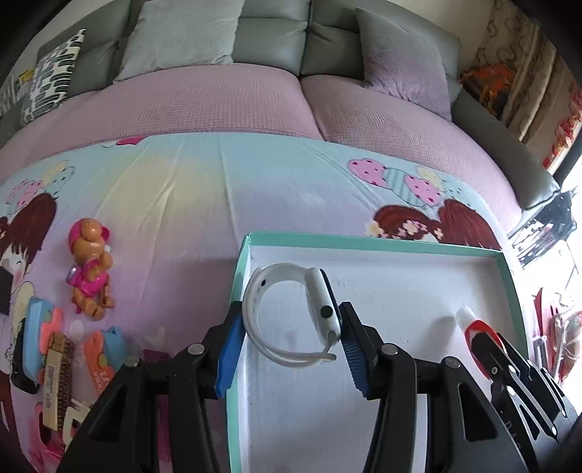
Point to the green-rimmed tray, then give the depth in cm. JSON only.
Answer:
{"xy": [370, 242], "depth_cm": 16.4}

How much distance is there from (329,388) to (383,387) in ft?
0.24

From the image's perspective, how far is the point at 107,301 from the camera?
4.83 inches

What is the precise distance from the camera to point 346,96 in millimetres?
445

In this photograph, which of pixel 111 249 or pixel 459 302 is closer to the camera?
pixel 111 249

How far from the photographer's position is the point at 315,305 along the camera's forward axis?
97 mm

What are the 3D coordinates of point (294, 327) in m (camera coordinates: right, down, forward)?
(0.003, 0.051, 0.142)

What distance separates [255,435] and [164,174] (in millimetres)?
242

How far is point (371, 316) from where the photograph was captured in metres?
0.15

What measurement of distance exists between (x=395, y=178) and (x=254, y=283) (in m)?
0.24

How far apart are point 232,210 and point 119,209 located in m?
0.12

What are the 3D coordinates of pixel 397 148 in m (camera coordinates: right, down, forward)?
(0.196, -0.188, 0.345)

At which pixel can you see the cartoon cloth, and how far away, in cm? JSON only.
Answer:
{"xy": [181, 189], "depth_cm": 18.9}

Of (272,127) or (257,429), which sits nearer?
(257,429)

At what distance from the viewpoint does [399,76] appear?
1.635 ft

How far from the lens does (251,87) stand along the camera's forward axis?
0.39 m

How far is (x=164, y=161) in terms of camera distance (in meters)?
0.21

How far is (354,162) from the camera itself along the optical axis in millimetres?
260

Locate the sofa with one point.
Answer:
[269,32]

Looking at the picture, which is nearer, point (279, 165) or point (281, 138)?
point (279, 165)
